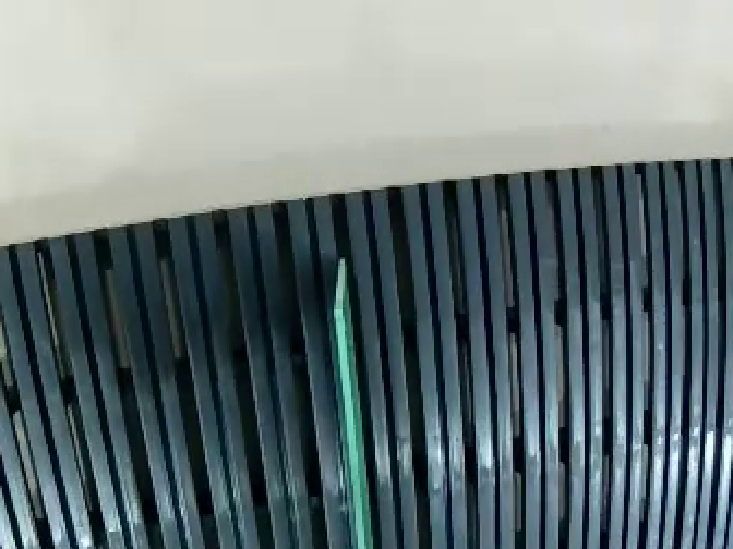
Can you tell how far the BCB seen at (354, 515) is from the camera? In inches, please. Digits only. 8.7
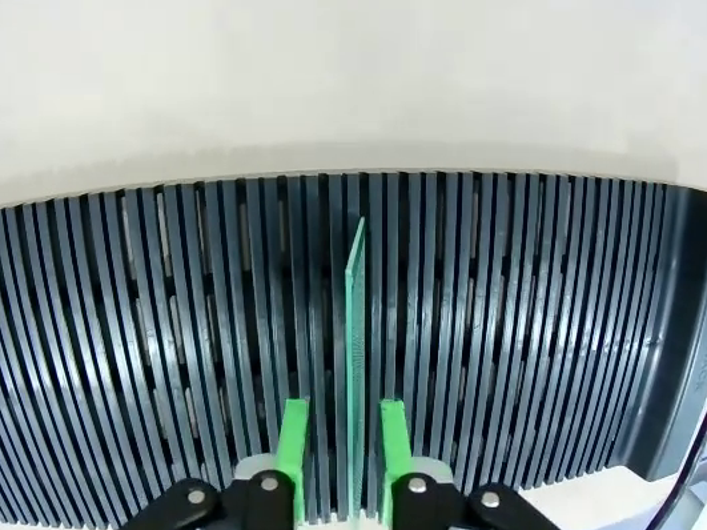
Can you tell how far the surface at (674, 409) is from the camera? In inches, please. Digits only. 8.8
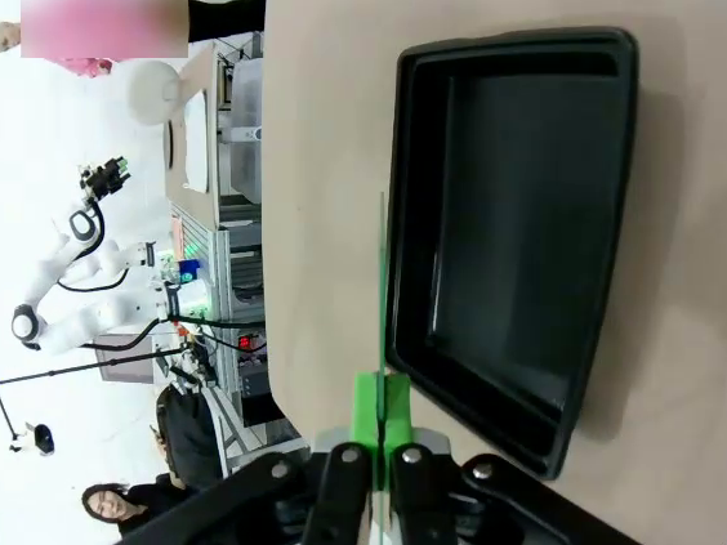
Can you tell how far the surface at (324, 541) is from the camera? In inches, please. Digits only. 3.0
